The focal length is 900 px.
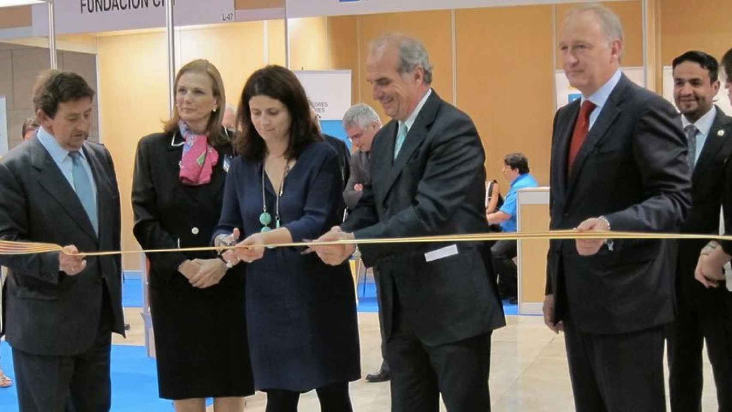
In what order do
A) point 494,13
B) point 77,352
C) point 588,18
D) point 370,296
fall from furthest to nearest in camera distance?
point 494,13 → point 370,296 → point 77,352 → point 588,18

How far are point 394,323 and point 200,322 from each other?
0.89 meters

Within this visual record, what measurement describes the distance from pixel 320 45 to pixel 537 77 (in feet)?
9.38

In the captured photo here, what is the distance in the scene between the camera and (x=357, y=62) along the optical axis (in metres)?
12.5

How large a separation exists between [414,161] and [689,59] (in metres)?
1.44

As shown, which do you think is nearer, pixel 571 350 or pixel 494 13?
pixel 571 350

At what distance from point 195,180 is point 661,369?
1744mm

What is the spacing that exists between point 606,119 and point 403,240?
0.66 m

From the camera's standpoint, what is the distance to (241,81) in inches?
421

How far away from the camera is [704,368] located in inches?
229

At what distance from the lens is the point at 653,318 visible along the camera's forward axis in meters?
2.49

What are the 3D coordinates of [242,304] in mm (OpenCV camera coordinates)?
(-462, 367, 3361)

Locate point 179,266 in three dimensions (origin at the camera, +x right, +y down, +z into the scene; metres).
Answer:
(-0.67, 0.22, 3.22)

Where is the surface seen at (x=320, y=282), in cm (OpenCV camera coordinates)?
(-15, 26, 300)

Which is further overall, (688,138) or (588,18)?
(688,138)

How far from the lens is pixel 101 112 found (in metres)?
11.5

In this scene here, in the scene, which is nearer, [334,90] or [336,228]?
[336,228]

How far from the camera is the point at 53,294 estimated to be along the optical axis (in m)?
3.06

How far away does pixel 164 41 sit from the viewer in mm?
11031

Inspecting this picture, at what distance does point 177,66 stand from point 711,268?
920 cm

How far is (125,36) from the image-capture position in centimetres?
1114

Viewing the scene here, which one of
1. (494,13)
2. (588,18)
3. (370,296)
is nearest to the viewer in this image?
(588,18)

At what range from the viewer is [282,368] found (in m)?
2.97
